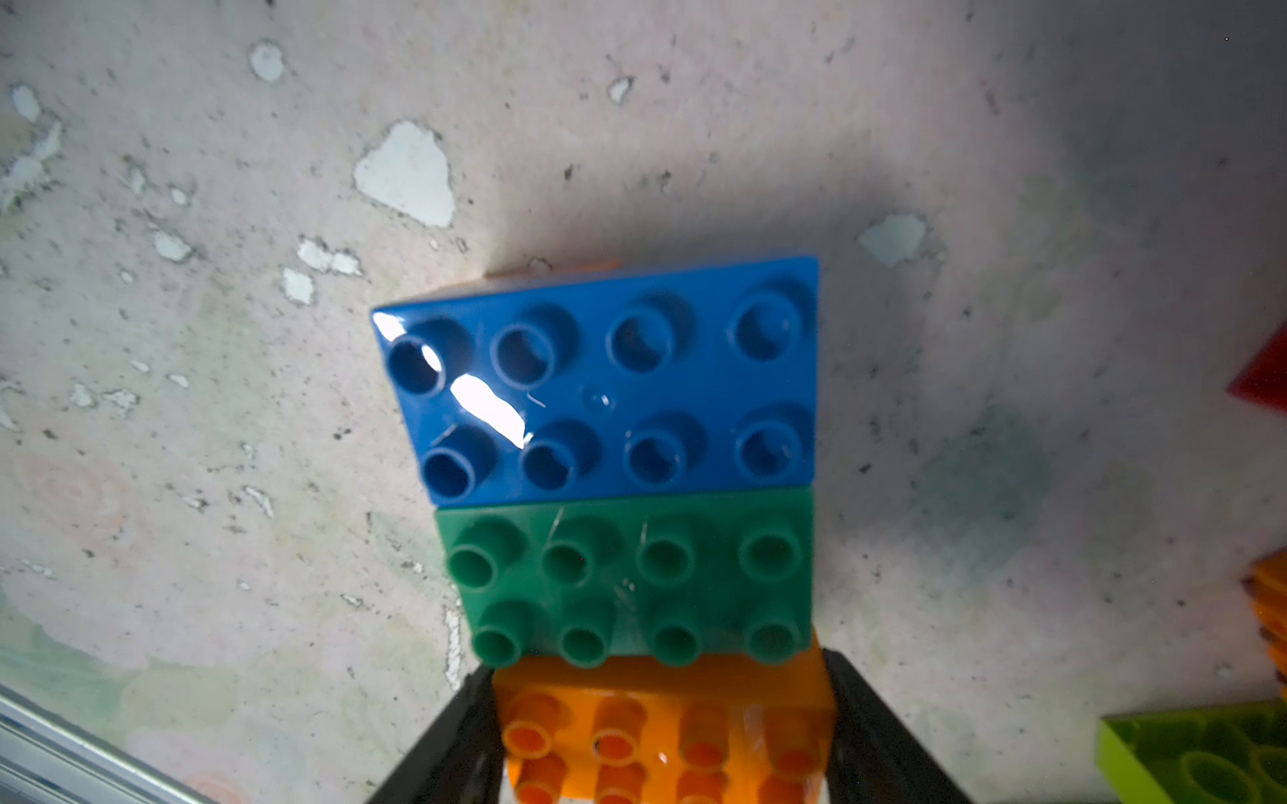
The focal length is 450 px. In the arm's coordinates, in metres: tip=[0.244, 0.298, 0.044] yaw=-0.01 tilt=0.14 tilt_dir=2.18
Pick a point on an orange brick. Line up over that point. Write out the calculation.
Orange brick: at (661, 731)
Spot straight below the gripper: (652, 673)
Offset right in the image ≈ 0.002 m
Offset up in the image ≈ 0.002 m
Image right, in the arm's axes = (cos(yaw), sin(yaw)) = (cos(-0.01), sin(-0.01)) = (1.000, -0.010)
Image up, in the arm's axes = (-sin(yaw), cos(yaw)) = (0.010, 1.000)
Move = offset right × image right + offset up × image up = 0.002 × (1.000, -0.010) + 0.002 × (0.010, 1.000) = (0.002, 0.002) m
Goal = tip + move = (0.244, 0.298) + (0.002, 0.002) = (0.246, 0.300) m
Distance to move = √(0.002² + 0.002²) = 0.003 m
Lined up to begin with (within 0.02 m)? 0.003 < 0.02, so yes
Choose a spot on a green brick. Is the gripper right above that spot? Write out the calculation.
Green brick: at (625, 577)
Spot straight below the gripper: (652, 673)
Offset right in the image ≈ -0.004 m
Offset up in the image ≈ 0.031 m
Image right, in the arm's axes = (cos(yaw), sin(yaw)) = (cos(-0.01), sin(-0.01)) = (1.000, -0.010)
Image up, in the arm's axes = (-sin(yaw), cos(yaw)) = (0.010, 1.000)
Move = offset right × image right + offset up × image up = -0.004 × (1.000, -0.010) + 0.031 × (0.010, 1.000) = (-0.004, 0.031) m
Goal = tip + move = (0.244, 0.298) + (-0.004, 0.031) = (0.240, 0.329) m
Distance to move = √((-0.004)² + 0.031²) = 0.031 m
Lined up (within 0.02 m)? 0.031 ≥ 0.02, so no
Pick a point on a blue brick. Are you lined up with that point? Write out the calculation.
Blue brick: at (598, 382)
Spot straight below the gripper: (652, 673)
Offset right in the image ≈ -0.008 m
Offset up in the image ≈ 0.062 m
Image right, in the arm's axes = (cos(yaw), sin(yaw)) = (cos(-0.01), sin(-0.01)) = (1.000, -0.010)
Image up, in the arm's axes = (-sin(yaw), cos(yaw)) = (0.010, 1.000)
Move = offset right × image right + offset up × image up = -0.008 × (1.000, -0.010) + 0.062 × (0.010, 1.000) = (-0.007, 0.062) m
Goal = tip + move = (0.244, 0.298) + (-0.007, 0.062) = (0.237, 0.360) m
Distance to move = √((-0.007)² + 0.062²) = 0.062 m
Lined up (within 0.02 m)? 0.062 ≥ 0.02, so no
